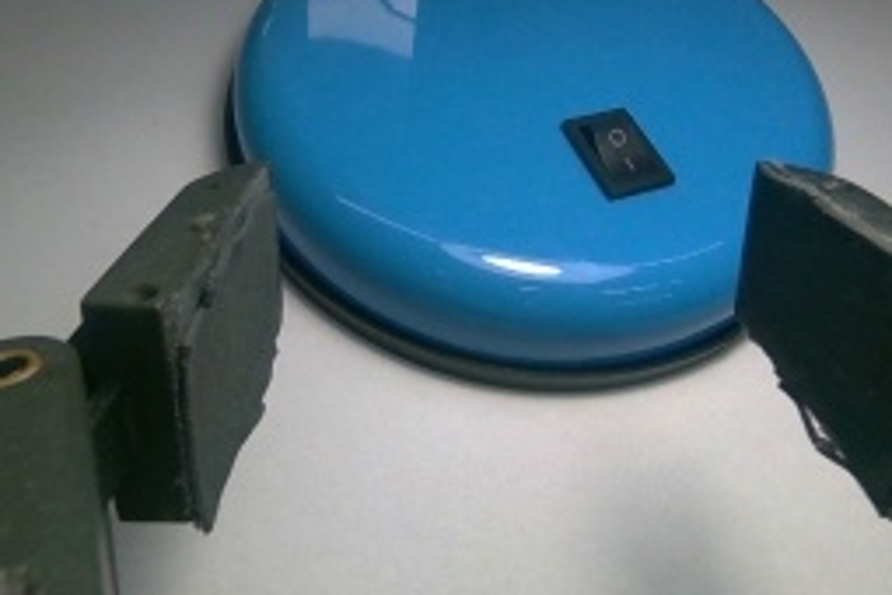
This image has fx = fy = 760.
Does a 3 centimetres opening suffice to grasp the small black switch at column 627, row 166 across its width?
yes
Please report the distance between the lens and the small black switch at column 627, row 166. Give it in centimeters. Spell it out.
fifteen centimetres
